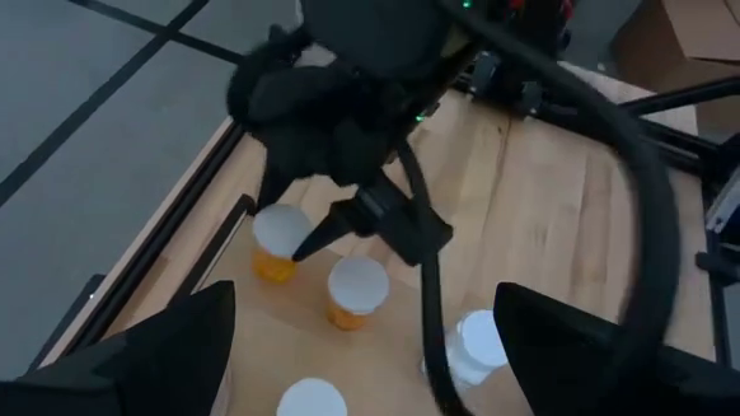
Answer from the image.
remaining TCP advance to the cap seen at (356, 280) (cm) = 18
